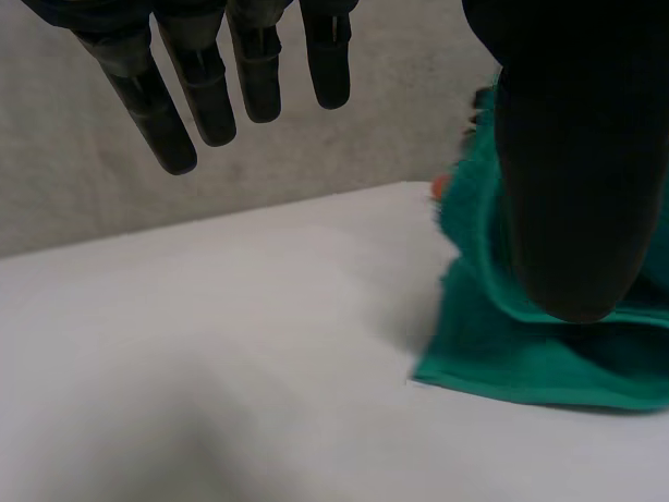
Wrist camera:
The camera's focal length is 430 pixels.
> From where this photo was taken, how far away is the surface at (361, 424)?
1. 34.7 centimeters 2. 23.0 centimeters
2
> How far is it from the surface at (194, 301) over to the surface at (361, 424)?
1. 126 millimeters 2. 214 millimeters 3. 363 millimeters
2
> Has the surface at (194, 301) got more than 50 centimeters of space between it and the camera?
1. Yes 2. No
2
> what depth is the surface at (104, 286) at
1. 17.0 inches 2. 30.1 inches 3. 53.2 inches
1
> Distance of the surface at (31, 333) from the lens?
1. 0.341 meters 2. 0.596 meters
1
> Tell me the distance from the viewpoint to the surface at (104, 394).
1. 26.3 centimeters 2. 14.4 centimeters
1
